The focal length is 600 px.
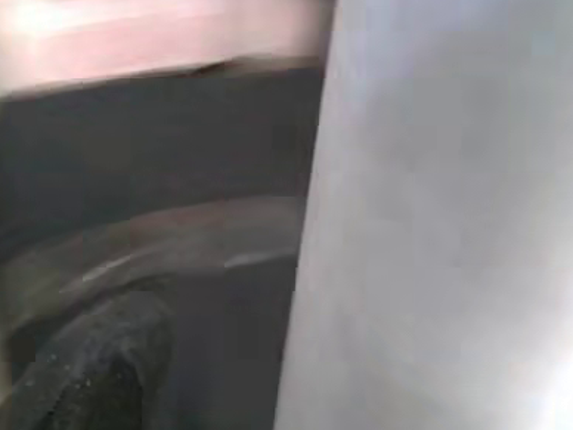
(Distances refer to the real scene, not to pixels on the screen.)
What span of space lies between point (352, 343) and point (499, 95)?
0.092 feet

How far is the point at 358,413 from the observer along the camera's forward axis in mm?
64

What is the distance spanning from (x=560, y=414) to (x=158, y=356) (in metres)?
0.06

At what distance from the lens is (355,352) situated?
61mm

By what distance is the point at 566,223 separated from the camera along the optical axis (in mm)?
55

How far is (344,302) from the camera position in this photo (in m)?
0.06

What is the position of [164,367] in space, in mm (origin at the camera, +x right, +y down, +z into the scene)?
(-19, 24, 92)

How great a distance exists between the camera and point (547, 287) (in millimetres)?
55

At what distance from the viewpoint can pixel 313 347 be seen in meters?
0.06

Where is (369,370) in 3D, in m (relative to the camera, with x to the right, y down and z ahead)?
(0.009, 0.016, 0.061)

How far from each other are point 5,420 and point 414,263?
47 millimetres

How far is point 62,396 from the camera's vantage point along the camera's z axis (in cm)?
6.7

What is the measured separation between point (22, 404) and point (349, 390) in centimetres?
3.6

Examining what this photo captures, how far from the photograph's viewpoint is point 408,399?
6.0 cm

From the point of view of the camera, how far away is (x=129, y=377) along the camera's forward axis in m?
0.08

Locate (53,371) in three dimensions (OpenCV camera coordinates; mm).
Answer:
(-28, 19, 69)

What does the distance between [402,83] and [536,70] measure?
0.038 ft
